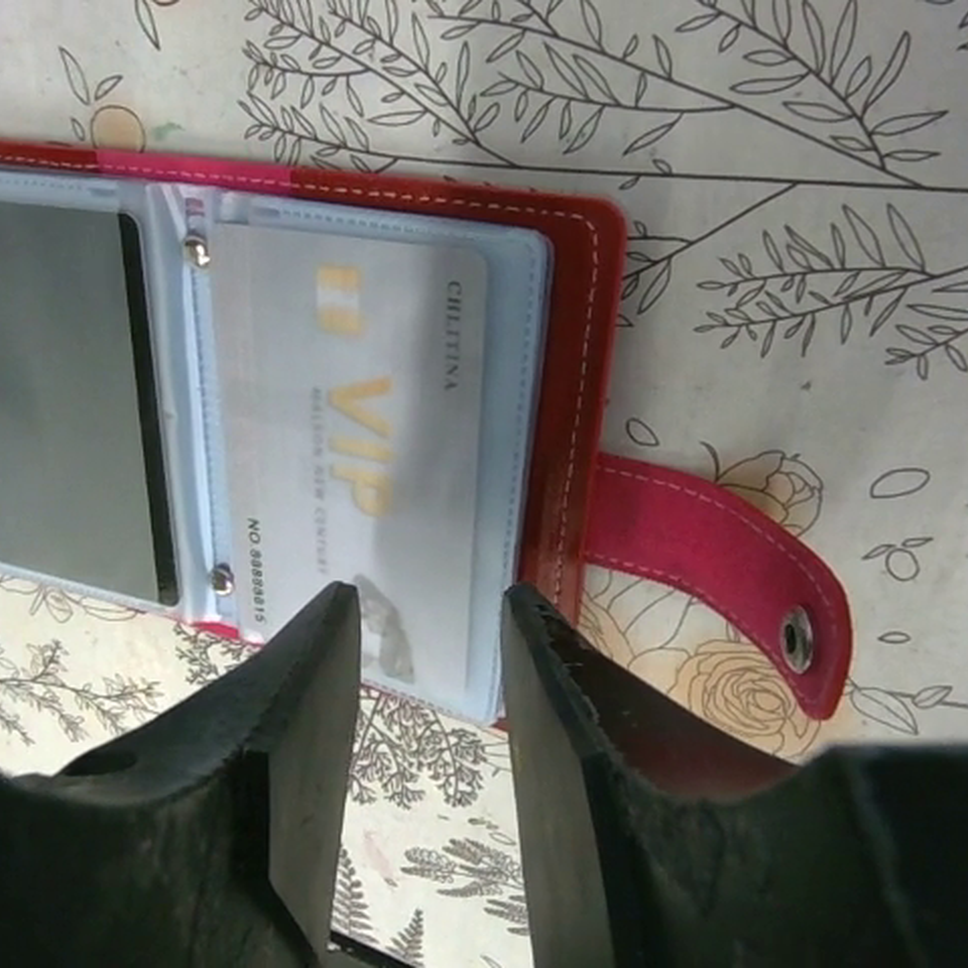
The sideways correction needed to align the end effector with the pale VIP card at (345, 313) is 1.4 centimeters left.
Projected onto the approach axis, the distance from the fingertips to the pale VIP card comes to 3.7 centimeters.
